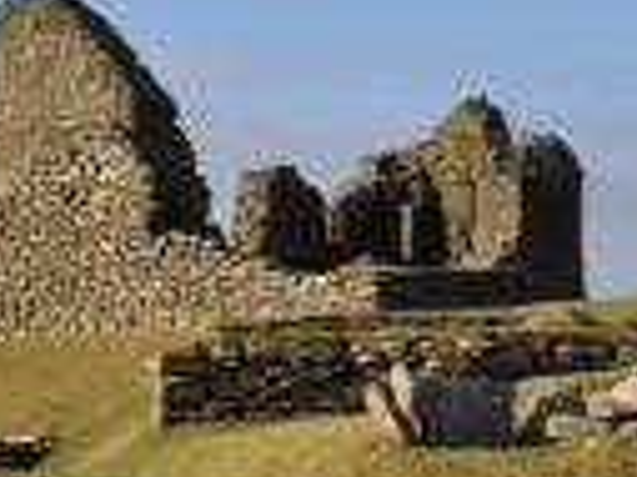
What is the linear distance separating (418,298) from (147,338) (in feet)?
17.5

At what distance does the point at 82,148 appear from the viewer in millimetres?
66251

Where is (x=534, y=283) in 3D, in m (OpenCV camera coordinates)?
(4.35, 0.91, 60.69)

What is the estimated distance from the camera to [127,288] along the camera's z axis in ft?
212

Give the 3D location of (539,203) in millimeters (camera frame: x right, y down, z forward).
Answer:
(4524, -718, 61779)

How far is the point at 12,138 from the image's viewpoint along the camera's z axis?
68140mm

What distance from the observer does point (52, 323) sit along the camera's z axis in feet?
219

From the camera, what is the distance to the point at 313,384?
4514 cm

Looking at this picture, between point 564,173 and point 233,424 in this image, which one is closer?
point 233,424

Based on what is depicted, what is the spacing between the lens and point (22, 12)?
68.4m

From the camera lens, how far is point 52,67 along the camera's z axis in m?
67.4

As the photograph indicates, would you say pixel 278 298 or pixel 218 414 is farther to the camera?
pixel 278 298

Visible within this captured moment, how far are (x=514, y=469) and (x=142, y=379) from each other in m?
17.3

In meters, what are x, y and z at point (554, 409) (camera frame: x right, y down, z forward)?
(2.94, 2.13, 37.54)

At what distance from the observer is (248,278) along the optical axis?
199ft

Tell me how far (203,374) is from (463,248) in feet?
63.6

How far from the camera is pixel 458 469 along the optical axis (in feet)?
117

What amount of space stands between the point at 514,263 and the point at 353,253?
4655 millimetres

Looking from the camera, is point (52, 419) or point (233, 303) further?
point (233, 303)

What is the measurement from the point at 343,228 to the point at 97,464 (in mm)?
21569

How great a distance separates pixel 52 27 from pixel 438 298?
46.8ft
